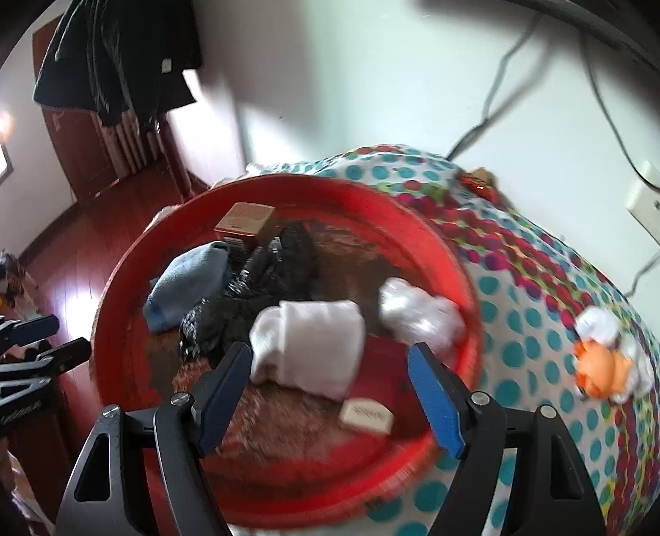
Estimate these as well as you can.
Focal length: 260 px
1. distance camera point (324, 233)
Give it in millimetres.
~276 millimetres
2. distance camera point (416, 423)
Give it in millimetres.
~143 millimetres
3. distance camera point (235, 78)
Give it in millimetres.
~622 millimetres
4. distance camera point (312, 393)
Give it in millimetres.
~167 millimetres
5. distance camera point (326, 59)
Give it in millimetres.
~402 millimetres
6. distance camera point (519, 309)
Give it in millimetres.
~205 millimetres
